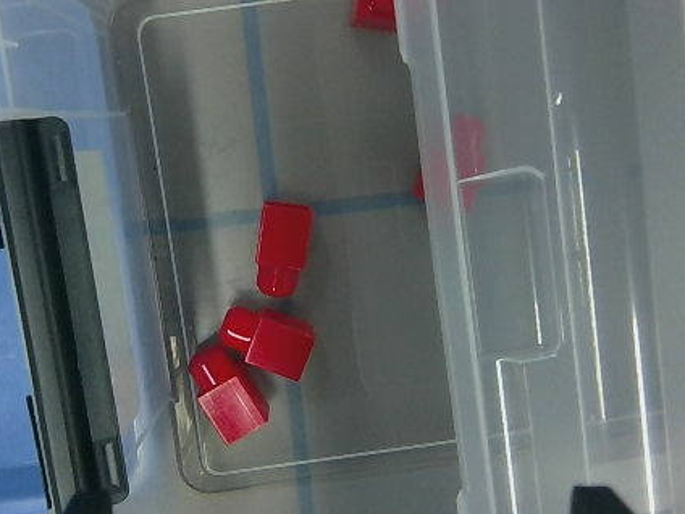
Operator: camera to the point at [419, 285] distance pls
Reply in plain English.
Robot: The depth is 0.504 m.
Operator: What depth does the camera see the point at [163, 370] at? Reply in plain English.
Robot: I'd say 0.490 m.
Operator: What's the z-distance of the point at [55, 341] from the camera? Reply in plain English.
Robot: Depth: 0.310 m.
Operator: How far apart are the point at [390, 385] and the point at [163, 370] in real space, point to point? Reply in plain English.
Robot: roughly 0.152 m
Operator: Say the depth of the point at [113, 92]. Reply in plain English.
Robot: It's roughly 0.447 m from the lens.
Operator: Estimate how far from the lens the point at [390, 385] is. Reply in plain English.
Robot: About 0.513 m from the camera.
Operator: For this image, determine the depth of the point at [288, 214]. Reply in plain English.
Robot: About 0.457 m.
